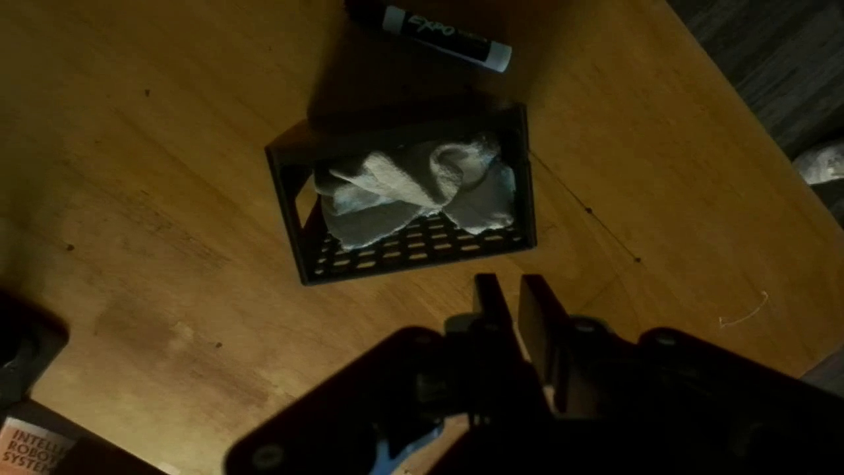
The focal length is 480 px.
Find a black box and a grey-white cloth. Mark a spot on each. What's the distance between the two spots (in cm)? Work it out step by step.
Black box: pixel (338, 136), depth: about 25.3 cm
Grey-white cloth: pixel (382, 189), depth: about 27.7 cm
Offset across the image: about 3.3 cm
Depth offset = 27.7 - 25.3 = 2.4 cm
Distance = sqrt(offset across the image^2 + depth offset^2) = sqrt(3.3^2 + 2.4^2) = 4.1 cm
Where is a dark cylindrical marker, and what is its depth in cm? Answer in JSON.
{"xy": [455, 41], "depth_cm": 34.1}
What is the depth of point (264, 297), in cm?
41.5
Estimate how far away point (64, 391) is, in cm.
43.2
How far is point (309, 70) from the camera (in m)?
0.356
